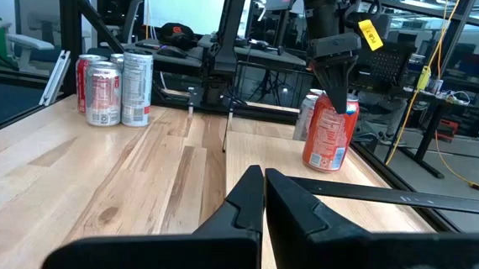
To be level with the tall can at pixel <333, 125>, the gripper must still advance 30.0 cm.
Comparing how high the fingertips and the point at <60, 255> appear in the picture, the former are higher.
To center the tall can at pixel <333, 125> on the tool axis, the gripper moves 12.5 cm to the right and 8.4 cm down.
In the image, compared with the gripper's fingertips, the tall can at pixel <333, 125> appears higher.
